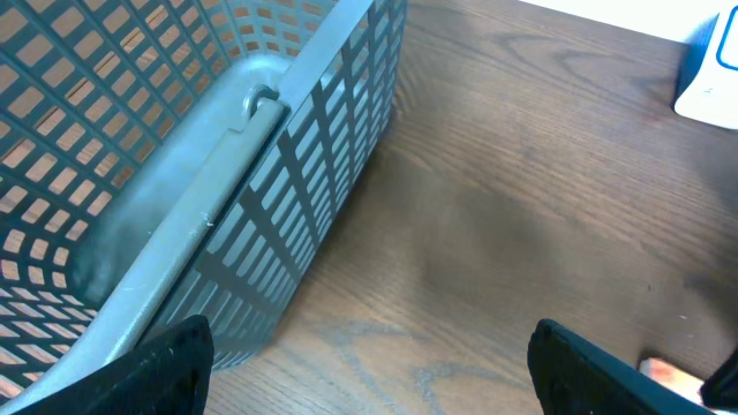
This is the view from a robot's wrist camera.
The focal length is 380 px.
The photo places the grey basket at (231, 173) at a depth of 14.1cm.
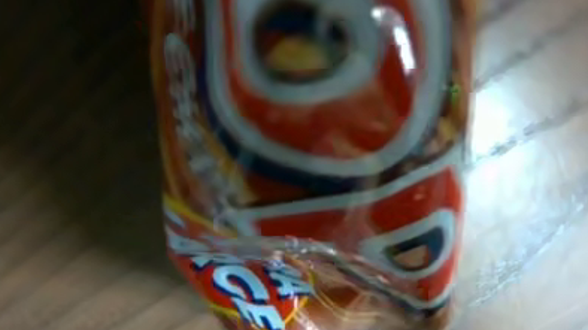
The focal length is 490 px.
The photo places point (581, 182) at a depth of 8.7cm.
